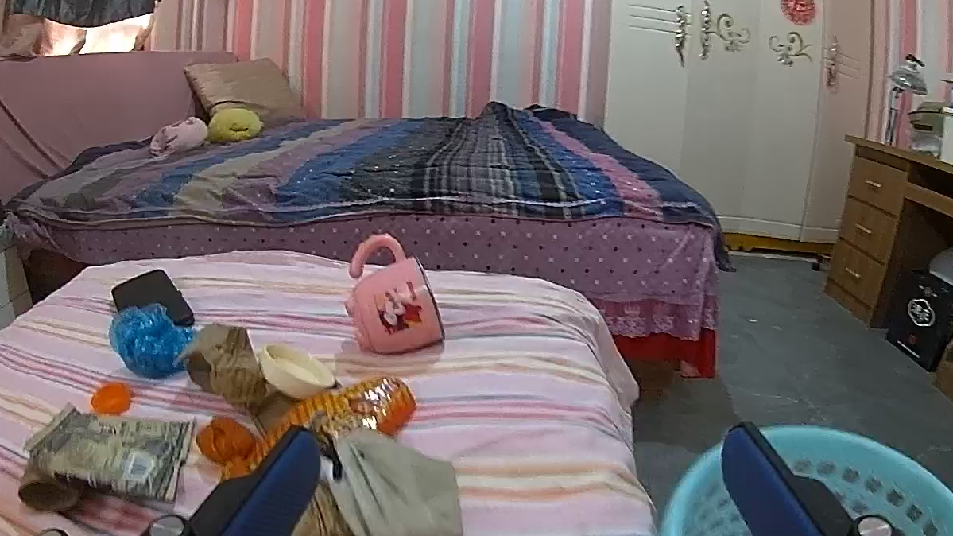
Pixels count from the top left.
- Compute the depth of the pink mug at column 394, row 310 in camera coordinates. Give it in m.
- About 0.398 metres from the camera.
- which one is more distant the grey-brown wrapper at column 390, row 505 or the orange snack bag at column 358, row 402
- The orange snack bag, I'd say.
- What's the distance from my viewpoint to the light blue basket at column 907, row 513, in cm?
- About 26.0 centimetres from the camera.
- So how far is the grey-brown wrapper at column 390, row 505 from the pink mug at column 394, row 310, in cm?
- Around 20.0 centimetres.
